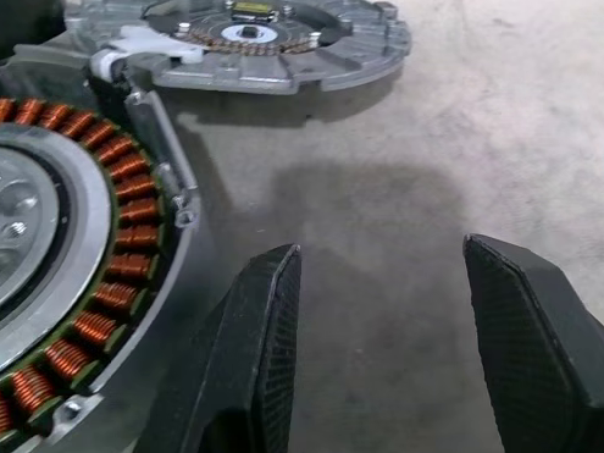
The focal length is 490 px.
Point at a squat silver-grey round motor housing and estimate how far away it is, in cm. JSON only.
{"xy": [214, 29], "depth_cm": 14.1}
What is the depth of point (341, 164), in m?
0.132
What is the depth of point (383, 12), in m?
0.154
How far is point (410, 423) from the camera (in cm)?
9.3
